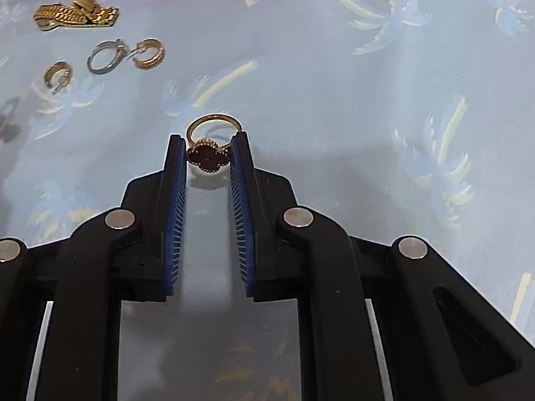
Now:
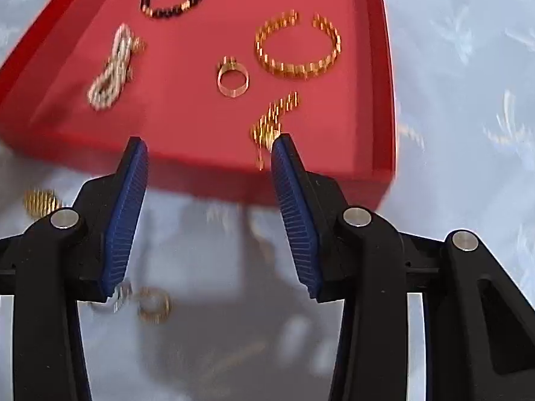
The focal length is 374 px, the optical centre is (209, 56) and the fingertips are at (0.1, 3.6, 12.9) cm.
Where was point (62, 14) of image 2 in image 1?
out of view
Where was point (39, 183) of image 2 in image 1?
[49, 5]
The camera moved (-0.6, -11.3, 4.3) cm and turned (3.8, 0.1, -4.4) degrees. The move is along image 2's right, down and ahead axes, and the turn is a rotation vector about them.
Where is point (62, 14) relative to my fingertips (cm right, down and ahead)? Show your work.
Match in image 1: out of view, so can't triangulate
Depth ≈ 28.9 cm
Right of the camera ≈ -12.1 cm
Down from the camera ≈ -3.5 cm
Offset = (right, down, depth) - fingertips = (-12.1, -3.5, 28.9) - (0.1, 3.6, 12.9) = (-12.2, -7.1, 16.0) cm
Would closing now pinch that exact spot? no
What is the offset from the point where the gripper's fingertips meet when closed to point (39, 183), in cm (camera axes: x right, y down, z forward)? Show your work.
Match in image 1: (49, 5)
Lens distortion: too large to triangulate
Depth ≈ 21.6 cm
Right of the camera ≈ -11.1 cm
Down from the camera ≈ 8.3 cm
Offset = (right, down, depth) - fingertips = (-11.1, 8.3, 21.6) - (0.1, 3.6, 12.9) = (-11.2, 4.7, 8.7) cm
Would closing now pinch that exact spot? no
